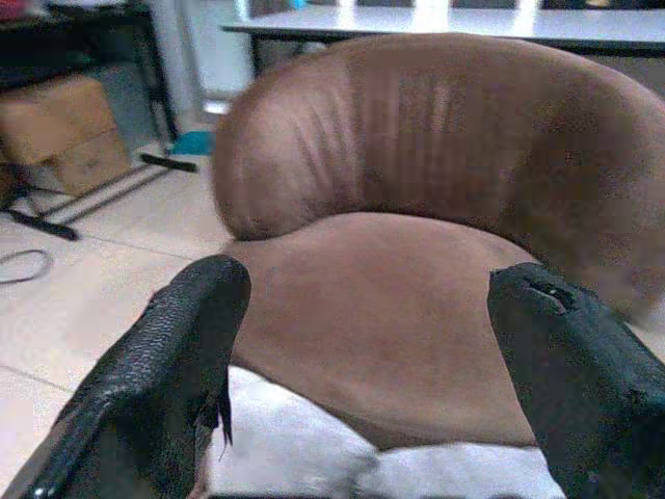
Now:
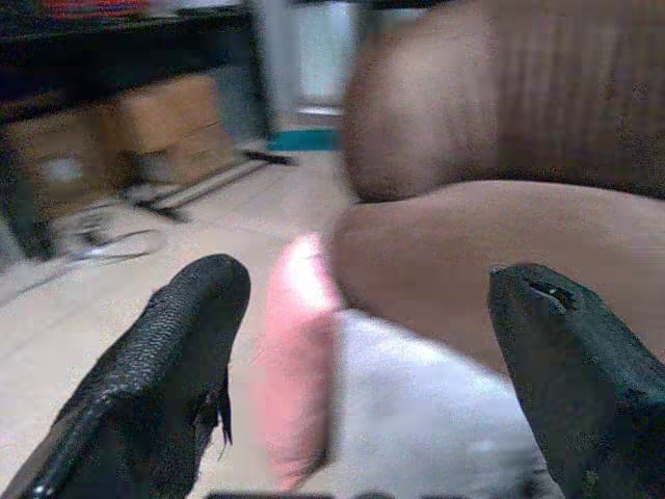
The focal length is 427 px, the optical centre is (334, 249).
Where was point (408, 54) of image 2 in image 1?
[273, 105]
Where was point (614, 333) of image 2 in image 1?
on the gripper
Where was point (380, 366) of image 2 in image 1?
[232, 412]
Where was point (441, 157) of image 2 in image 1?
[309, 195]
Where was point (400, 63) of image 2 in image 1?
[265, 114]
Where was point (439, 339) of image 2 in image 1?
[286, 380]
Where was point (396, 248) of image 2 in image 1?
[257, 295]
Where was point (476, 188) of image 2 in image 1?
[340, 223]
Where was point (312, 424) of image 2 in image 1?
hidden
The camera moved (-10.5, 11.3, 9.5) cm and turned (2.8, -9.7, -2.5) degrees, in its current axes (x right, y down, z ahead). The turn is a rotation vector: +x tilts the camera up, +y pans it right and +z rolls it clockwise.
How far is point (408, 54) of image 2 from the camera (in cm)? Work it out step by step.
Same point in image 1: (273, 105)
Lens distortion: small
Corrected for the turn = (273, 105) rotated by (-2.8, 9.7, 2.5) degrees = (352, 128)
Disparity in y = 128 - 54 = 74 px
Pixels from centre = 128 - 249 = -121 px
Depth = (focal length * move down - pixels from centre * move ahead) / disparity = (427 * 11.3 - (-121) * 9.5) / 74 = (4825.1 - (-1149.5)) / 74 = 5974.6 / 74 = 80.7 cm
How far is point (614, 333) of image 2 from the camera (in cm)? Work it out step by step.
Same point in image 1: it moves with the camera, so can't triangulate
Depth by eye ~ 6.7 cm
